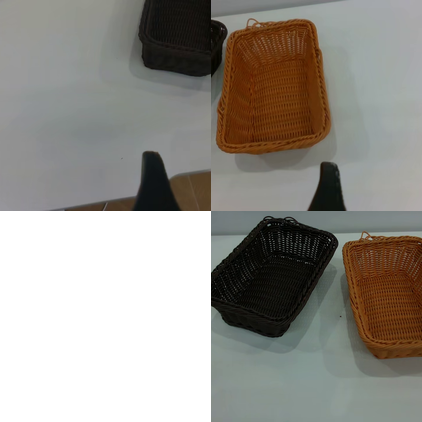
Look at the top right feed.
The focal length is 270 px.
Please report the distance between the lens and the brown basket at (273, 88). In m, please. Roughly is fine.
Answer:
0.59
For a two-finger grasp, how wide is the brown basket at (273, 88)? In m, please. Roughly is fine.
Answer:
0.19
